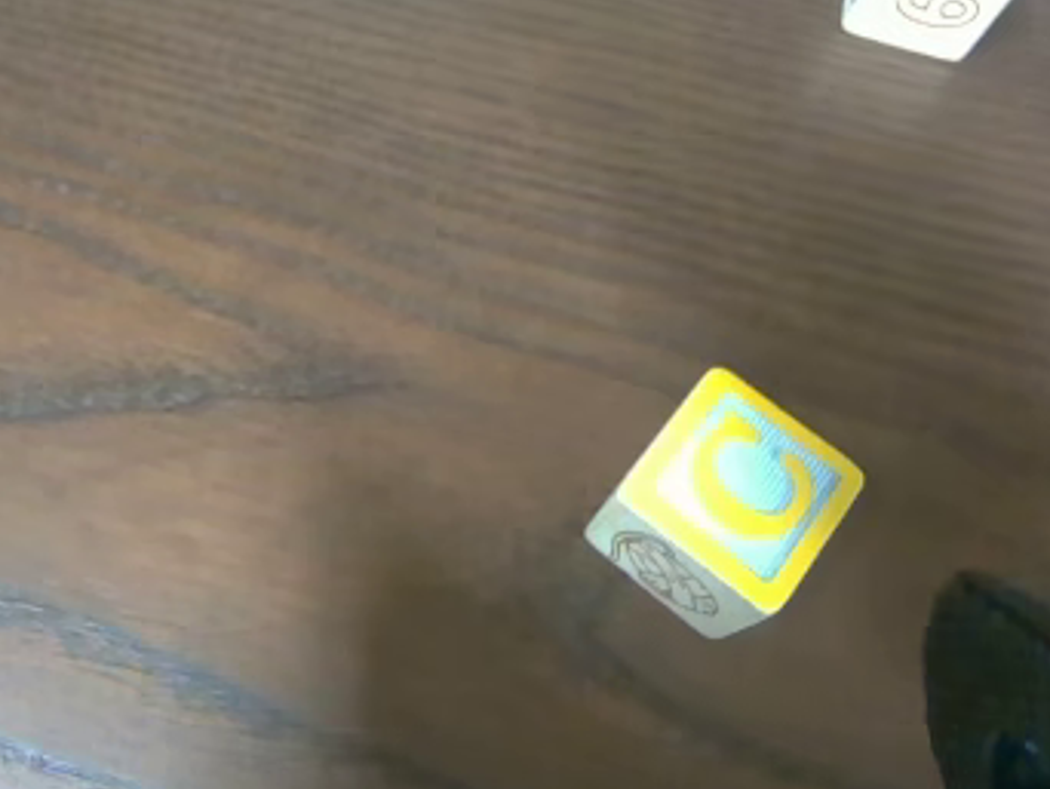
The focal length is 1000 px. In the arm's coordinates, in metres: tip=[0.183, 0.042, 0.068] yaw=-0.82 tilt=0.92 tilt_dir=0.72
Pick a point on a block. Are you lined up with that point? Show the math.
Block: at (719, 520)
Spot straight below the gripper: (408, 727)
Error right in the image ≈ 0.048 m
Error up in the image ≈ 0.028 m
Image right, in the arm's axes = (cos(yaw), sin(yaw)) = (cos(-0.82), sin(-0.82)) = (0.682, -0.731)
Image up, in the arm's axes = (-sin(yaw), cos(yaw)) = (0.731, 0.682)
Move = error right · image right + error up · image up = 0.048 · (0.682, -0.731) + 0.028 · (0.731, 0.682) = (0.053, -0.016) m
Target = tip + move = (0.183, 0.042) + (0.053, -0.016) = (0.236, 0.026) m
Distance to move = √(0.053² + (-0.016)²) = 0.055 m
Lined up (within 0.02 m)? 0.055 ≥ 0.02, so no
